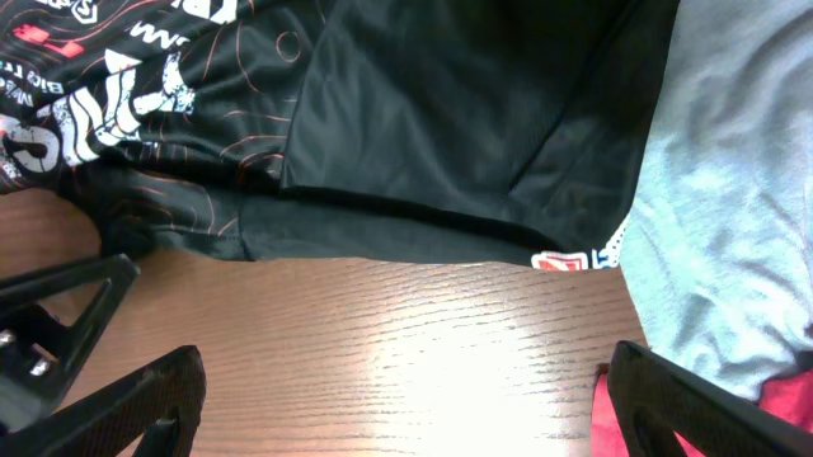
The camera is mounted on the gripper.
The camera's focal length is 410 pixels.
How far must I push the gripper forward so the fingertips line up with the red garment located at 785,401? Roughly 5.8 cm.
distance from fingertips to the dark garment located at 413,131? Roughly 15.0 cm.
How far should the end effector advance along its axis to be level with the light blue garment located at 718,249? Roughly 9.3 cm.
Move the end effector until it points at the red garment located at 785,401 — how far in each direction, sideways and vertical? Right by 16.3 cm, then down by 7.0 cm.
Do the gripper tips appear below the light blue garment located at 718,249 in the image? Yes.
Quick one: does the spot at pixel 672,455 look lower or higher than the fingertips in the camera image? Lower.
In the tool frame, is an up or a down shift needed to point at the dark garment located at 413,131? Up.
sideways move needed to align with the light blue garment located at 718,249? Right by 14.2 cm.
